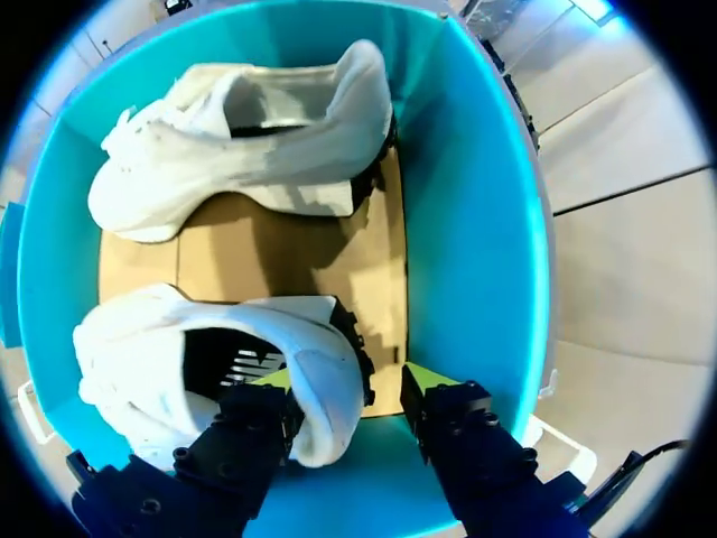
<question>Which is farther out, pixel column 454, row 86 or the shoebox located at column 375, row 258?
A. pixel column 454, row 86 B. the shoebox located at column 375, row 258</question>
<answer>B</answer>
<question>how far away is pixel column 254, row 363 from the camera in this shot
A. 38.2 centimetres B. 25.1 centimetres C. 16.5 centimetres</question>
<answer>C</answer>
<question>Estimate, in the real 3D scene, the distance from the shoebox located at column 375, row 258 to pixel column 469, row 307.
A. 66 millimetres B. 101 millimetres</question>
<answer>B</answer>
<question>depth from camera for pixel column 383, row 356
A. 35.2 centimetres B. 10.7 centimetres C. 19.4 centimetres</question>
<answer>C</answer>
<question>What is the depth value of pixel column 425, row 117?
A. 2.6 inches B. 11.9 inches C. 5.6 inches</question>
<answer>C</answer>
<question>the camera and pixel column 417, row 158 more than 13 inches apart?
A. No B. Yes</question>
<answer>A</answer>
